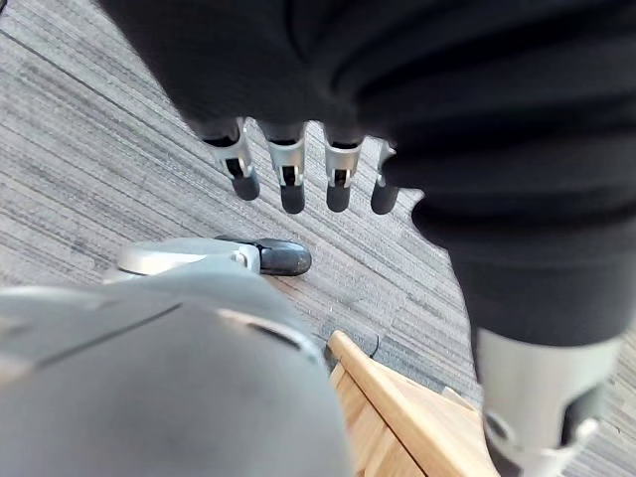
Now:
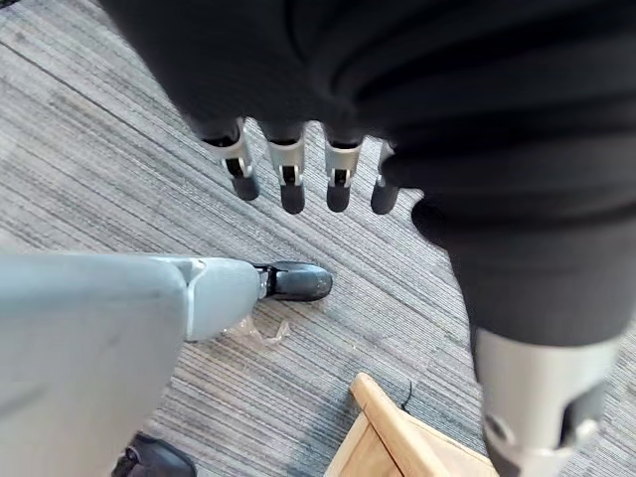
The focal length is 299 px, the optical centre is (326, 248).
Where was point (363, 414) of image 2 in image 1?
[339, 364]
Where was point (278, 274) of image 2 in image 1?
[263, 251]
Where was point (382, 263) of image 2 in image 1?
[355, 235]
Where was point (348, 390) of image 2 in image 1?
[326, 345]
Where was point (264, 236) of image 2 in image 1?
[248, 211]
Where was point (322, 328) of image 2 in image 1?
[303, 294]
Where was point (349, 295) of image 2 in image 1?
[326, 265]
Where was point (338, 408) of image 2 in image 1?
hidden
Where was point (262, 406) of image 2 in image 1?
hidden
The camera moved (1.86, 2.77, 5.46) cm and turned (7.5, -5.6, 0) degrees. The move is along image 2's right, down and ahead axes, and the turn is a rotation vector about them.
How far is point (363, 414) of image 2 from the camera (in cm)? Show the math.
Match in image 1: (339, 364)
Lens distortion: small
Without the rotation = (339, 364) rotated by (-7.5, 5.6, 0) degrees = (370, 413)
Shift in x = 370 - 363 = 7 px, too small to triangulate
Depth ≈ 47.4 cm
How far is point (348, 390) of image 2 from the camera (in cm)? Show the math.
Match in image 1: (326, 345)
Lens distortion: small
Without the rotation = (326, 345) rotated by (-7.5, 5.6, 0) degrees = (356, 391)
Shift in x = 356 - 348 = 8 px, too small to triangulate
Depth ≈ 54.9 cm
